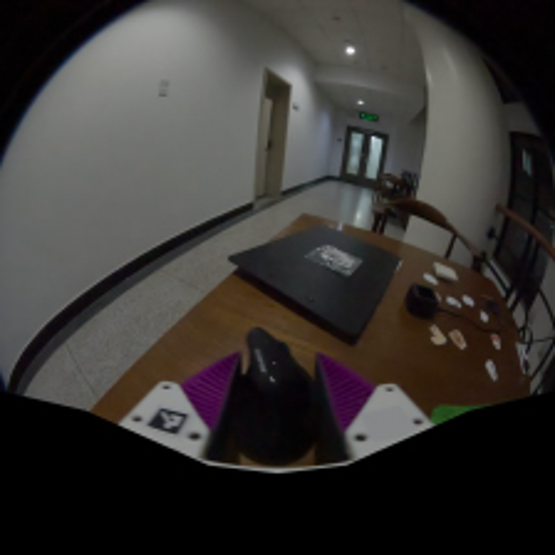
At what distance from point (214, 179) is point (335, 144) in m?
5.117

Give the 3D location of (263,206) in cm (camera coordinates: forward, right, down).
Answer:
(313.7, -21.1, -104.7)

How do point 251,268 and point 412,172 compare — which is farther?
point 412,172

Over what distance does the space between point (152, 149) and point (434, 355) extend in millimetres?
1839

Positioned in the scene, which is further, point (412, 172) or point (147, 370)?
point (412, 172)

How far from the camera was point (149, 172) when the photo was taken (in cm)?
128.2

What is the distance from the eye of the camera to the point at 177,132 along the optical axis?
1.314 meters

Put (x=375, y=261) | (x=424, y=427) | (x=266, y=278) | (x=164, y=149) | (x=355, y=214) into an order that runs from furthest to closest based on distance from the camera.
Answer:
(x=355, y=214)
(x=164, y=149)
(x=375, y=261)
(x=266, y=278)
(x=424, y=427)

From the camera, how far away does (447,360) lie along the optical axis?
21.3 centimetres

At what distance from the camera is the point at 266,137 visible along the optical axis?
2.843m

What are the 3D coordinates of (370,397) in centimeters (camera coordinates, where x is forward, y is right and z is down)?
(8.9, 4.6, 6.0)

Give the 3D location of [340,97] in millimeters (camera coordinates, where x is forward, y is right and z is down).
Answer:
(3846, 1582, -4512)

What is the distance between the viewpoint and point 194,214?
1.951 m

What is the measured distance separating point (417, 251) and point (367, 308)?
374 millimetres

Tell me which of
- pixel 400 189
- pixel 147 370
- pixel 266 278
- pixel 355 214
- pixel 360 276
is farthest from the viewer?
pixel 400 189

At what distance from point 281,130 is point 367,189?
397.6cm

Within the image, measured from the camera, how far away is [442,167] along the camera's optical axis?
1.031m

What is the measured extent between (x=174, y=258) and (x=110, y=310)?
75.8 centimetres

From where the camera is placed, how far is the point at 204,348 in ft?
0.720

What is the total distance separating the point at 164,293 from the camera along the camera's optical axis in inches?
53.67

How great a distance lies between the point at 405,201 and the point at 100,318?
204.2 centimetres

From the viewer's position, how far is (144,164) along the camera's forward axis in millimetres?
1207

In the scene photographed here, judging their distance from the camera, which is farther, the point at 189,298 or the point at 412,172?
the point at 412,172
